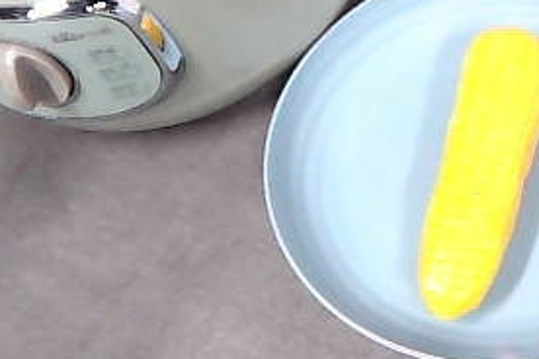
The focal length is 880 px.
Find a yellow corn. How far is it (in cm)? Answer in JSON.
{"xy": [506, 86], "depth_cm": 36.8}
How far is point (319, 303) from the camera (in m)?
0.392
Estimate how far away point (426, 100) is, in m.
0.416
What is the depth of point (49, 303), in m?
0.429
